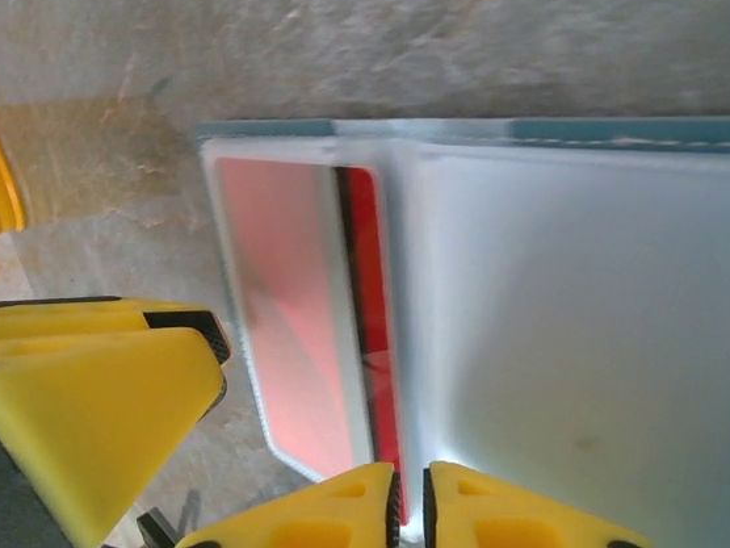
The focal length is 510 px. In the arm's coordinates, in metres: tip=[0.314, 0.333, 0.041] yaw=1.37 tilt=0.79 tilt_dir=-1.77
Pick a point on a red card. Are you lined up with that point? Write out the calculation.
Red card: pixel (366, 309)
Going straight down, the gripper lands at: (466, 443)
Error right in the picture ≈ -0.027 m
Error up in the picture ≈ 0.022 m
Picture right, in the arm's axes = (cos(yaw), sin(yaw)) = (cos(1.37), sin(1.37)) = (0.199, 0.980)
Picture up, in the arm's axes = (-sin(yaw), cos(yaw)) = (-0.980, 0.199)
Move = error right · picture right + error up · picture up = -0.027 · (0.199, 0.980) + 0.022 · (-0.980, 0.199) = (-0.027, -0.022) m
Target = tip + move = (0.314, 0.333) + (-0.027, -0.022) = (0.287, 0.311) m
Length of the move = √((-0.027)² + (-0.022)²) = 0.035 m
Lined up (within 0.02 m)? 0.035 ≥ 0.02, so no
